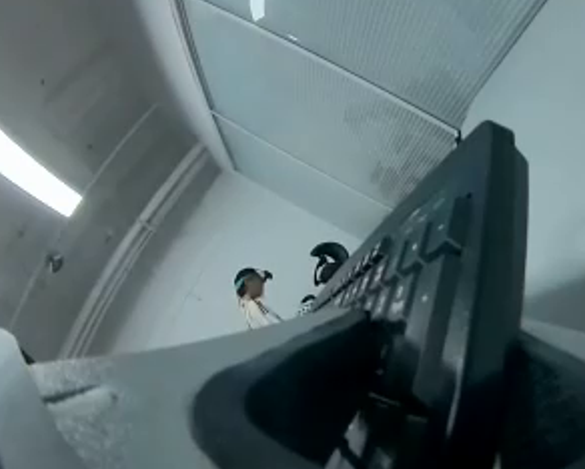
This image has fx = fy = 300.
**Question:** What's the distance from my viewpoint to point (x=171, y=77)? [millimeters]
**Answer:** 2554 mm

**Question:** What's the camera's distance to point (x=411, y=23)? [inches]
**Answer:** 32.7 in

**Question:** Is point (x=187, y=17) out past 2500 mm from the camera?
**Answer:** no

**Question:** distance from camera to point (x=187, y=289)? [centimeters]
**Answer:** 378.4 cm

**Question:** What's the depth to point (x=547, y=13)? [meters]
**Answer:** 0.423 m

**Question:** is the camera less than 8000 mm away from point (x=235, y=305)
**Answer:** yes

